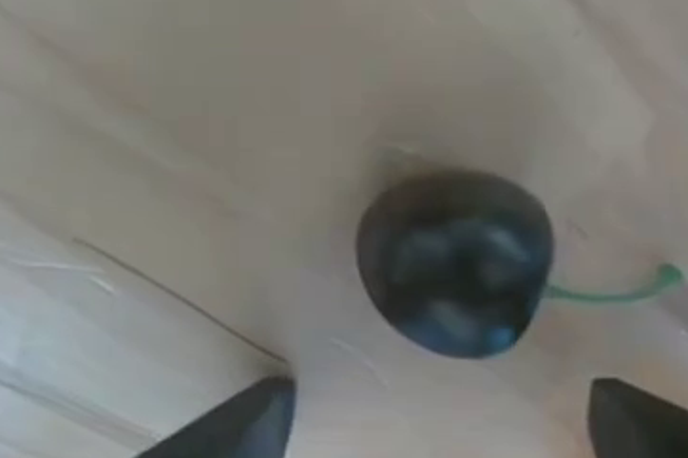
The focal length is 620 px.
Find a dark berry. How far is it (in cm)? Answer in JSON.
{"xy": [453, 265], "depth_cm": 8.5}
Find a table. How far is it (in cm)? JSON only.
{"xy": [10, 154], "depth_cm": 8.1}
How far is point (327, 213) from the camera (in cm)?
9.1
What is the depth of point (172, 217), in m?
0.088
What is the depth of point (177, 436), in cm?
8.0
